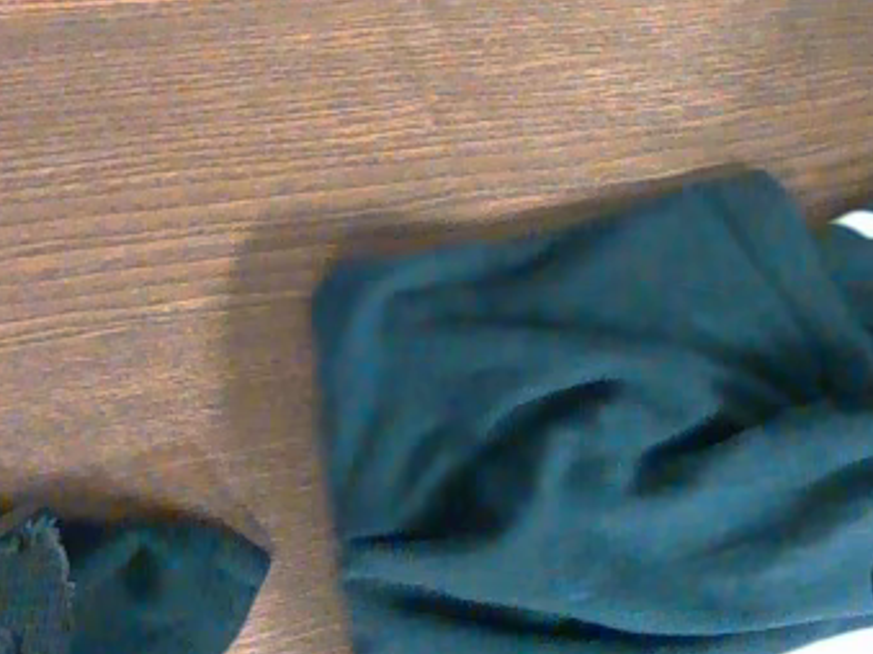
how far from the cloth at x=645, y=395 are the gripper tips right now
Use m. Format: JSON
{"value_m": 0.203}
